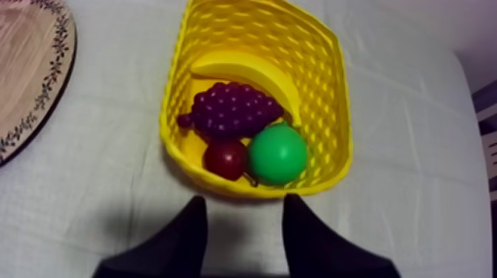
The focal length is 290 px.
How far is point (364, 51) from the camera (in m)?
0.481
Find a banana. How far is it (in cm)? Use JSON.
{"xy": [252, 73], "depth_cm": 36.1}
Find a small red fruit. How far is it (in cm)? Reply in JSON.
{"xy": [225, 158], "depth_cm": 29.1}
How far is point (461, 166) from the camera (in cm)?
48.3
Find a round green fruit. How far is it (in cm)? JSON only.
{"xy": [278, 153], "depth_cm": 29.4}
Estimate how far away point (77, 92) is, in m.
0.296
